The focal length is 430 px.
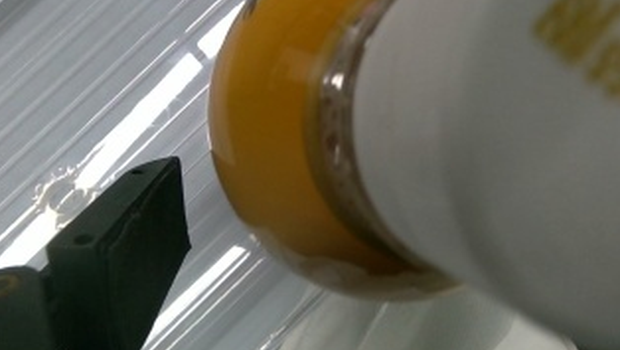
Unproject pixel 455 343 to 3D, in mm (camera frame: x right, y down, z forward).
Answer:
(70, 82, 214)

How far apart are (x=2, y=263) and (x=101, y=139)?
6.8 cm

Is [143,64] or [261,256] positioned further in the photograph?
[261,256]

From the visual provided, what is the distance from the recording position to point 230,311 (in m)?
0.20

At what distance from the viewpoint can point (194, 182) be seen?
189 millimetres

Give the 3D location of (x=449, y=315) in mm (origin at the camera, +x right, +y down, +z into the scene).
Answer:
(67, 67, 210)

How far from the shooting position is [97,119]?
0.18 metres

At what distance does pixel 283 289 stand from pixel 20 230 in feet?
0.38

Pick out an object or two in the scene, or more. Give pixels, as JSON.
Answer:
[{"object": "bottle", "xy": [514, 113]}]

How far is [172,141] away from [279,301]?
89 mm

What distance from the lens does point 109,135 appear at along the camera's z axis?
0.591ft

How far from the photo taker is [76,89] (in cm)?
17.5

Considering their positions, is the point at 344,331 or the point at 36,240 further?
the point at 344,331

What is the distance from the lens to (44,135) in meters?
0.18

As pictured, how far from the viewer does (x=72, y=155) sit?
17.9 centimetres

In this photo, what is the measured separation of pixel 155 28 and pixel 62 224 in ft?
0.30

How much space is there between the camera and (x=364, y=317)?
0.20 meters
